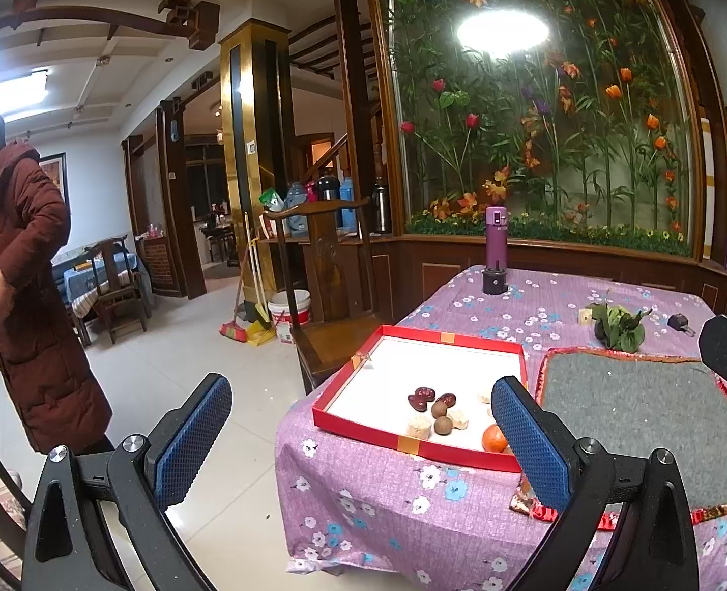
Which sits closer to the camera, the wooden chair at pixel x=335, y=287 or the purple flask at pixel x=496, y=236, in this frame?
The purple flask
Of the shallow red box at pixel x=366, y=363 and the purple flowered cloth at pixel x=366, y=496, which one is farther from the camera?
The shallow red box
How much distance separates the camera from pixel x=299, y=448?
0.37 m
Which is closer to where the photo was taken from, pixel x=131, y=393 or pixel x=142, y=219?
Pixel x=131, y=393
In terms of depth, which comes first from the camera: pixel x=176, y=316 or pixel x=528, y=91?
Pixel x=528, y=91
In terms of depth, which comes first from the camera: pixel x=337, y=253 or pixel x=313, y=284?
Pixel x=337, y=253
